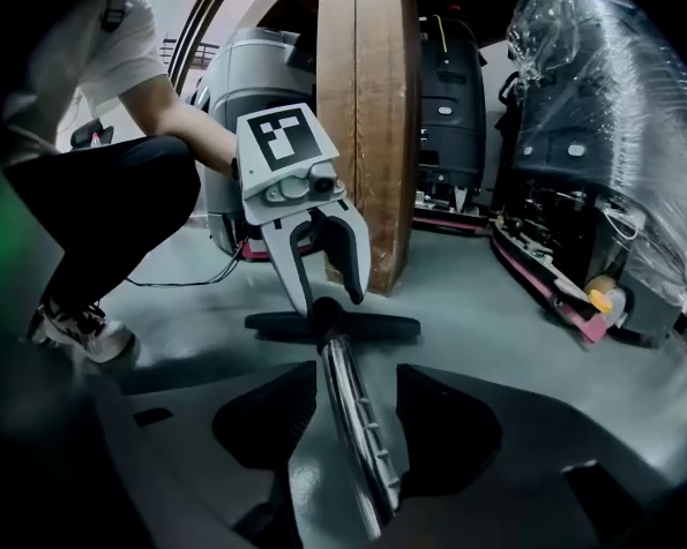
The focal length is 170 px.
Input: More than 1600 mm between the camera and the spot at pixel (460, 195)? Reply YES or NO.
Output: NO
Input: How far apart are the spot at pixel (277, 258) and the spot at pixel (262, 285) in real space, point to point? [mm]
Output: 284 mm
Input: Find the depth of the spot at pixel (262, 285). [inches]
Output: 15.8 in
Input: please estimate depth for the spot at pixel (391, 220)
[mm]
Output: 270 mm
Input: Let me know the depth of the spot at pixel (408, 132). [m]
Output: 0.210 m
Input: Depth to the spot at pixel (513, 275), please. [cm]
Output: 40.4 cm
